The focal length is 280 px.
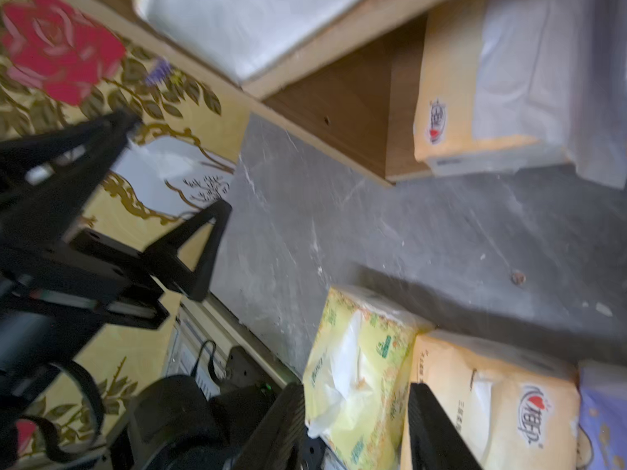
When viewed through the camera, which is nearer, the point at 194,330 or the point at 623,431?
the point at 623,431

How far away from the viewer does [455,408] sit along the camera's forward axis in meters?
0.163

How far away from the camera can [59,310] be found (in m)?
0.166

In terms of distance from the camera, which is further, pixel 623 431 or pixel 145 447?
pixel 145 447

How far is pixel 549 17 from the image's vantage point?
13.4 cm

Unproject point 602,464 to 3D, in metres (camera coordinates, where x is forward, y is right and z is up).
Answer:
(0.114, 0.137, -0.102)

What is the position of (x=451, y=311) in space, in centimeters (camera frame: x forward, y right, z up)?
(22.2, 11.7, -6.0)

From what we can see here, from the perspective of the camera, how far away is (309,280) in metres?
0.347

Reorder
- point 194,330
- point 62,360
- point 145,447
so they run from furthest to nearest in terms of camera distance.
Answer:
1. point 194,330
2. point 145,447
3. point 62,360

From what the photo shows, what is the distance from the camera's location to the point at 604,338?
0.152 metres

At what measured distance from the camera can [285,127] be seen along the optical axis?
0.199 metres

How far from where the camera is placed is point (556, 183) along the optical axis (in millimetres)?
183

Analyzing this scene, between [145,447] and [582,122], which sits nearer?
[582,122]

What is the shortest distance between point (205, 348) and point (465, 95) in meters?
0.488

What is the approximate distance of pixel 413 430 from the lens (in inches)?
3.32

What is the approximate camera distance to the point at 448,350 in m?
0.176

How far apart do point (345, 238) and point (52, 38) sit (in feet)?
1.441

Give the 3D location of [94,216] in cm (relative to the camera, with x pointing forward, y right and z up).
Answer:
(46.9, -32.3, 2.5)

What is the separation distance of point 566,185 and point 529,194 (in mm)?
22

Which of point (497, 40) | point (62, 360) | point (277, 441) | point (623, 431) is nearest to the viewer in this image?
point (277, 441)

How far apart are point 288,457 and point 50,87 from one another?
0.520 metres

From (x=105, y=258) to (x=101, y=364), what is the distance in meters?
0.409

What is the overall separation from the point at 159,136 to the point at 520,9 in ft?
1.660
